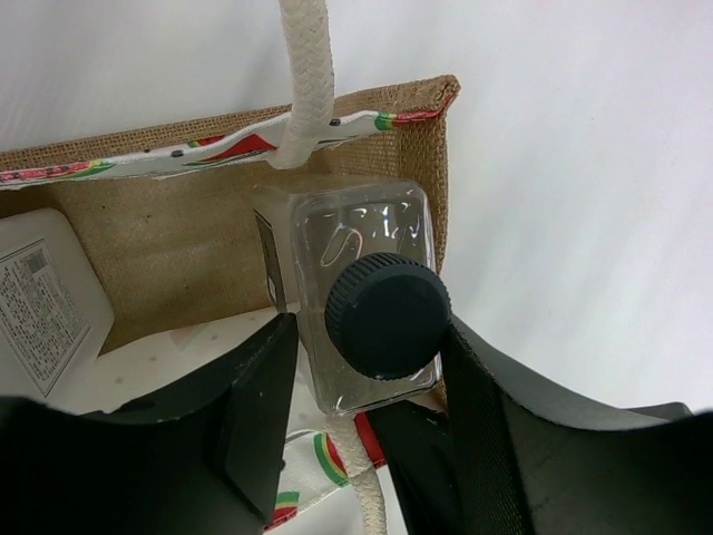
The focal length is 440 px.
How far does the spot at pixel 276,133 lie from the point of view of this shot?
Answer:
12.7cm
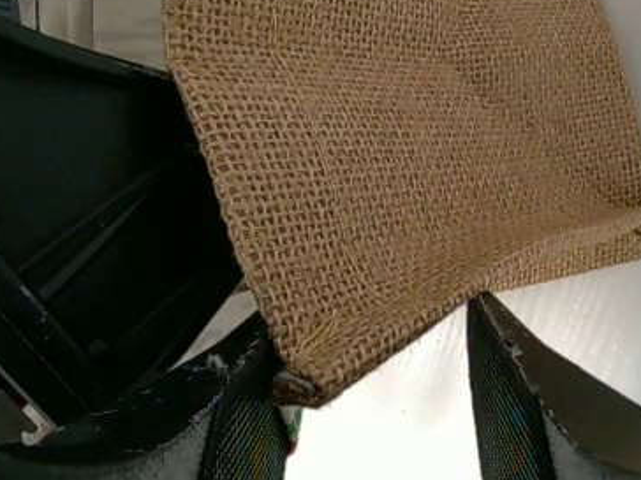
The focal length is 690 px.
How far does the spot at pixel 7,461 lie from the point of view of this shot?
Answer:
4.4cm
